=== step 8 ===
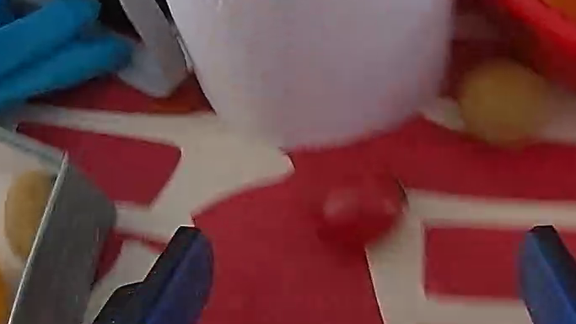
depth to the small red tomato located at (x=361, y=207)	5.1 inches.
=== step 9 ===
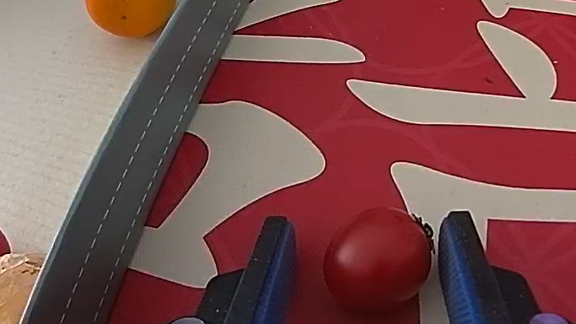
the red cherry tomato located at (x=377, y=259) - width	0.9 inches.
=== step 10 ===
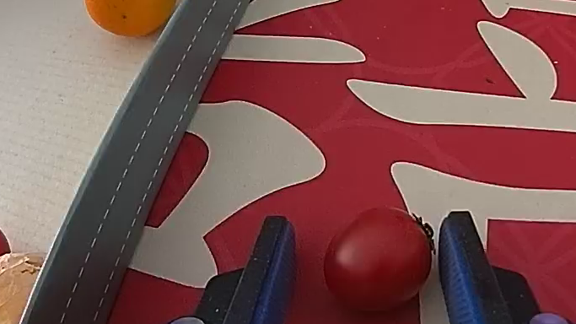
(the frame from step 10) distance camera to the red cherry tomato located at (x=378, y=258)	4.3 inches.
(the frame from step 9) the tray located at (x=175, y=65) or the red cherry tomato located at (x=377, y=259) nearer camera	The red cherry tomato.
